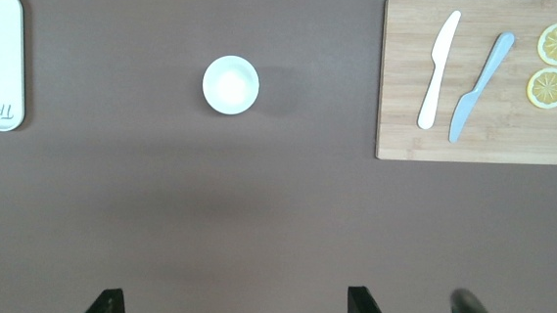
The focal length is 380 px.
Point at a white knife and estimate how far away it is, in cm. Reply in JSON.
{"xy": [444, 38], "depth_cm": 54.7}
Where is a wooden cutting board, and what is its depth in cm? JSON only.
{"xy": [507, 129], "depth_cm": 56.5}
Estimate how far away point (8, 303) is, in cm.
66.3
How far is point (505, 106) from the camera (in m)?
0.560
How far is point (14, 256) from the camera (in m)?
0.649
